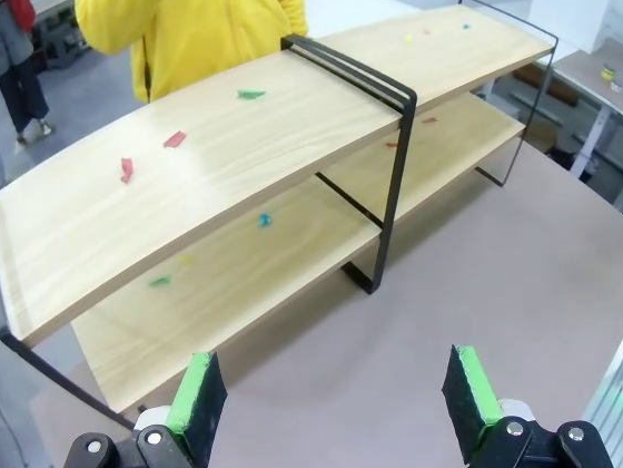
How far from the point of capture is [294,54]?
1.550 ft

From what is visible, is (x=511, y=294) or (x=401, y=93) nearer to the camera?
(x=401, y=93)

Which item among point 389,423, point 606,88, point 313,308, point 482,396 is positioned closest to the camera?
point 482,396

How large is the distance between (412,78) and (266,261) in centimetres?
28.0

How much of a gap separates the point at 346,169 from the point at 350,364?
0.29m

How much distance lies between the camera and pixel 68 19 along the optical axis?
11.246 ft

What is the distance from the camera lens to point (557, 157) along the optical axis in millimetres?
2386

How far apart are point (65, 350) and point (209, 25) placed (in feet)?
4.42

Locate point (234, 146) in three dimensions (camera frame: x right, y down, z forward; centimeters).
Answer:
(-7.0, -7.9, 35.5)

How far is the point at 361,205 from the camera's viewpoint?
21.60 inches

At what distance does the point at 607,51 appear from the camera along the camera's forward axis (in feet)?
5.75

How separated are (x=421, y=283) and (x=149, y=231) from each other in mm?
488

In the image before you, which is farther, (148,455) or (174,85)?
(174,85)

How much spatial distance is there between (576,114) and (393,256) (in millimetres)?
3224

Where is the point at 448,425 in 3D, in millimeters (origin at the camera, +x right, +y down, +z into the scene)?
(195, 271, 504)

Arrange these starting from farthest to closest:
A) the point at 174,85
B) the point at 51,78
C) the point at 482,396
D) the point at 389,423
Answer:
the point at 51,78, the point at 174,85, the point at 389,423, the point at 482,396

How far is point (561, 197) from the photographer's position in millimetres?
799

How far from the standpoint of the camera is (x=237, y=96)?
1.345 ft

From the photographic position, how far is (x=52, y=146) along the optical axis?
2507 millimetres

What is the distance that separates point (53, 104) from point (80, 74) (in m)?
0.52

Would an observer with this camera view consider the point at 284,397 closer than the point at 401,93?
No

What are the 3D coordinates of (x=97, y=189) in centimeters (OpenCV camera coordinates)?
(-19.1, -4.2, 32.4)

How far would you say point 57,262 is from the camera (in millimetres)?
275
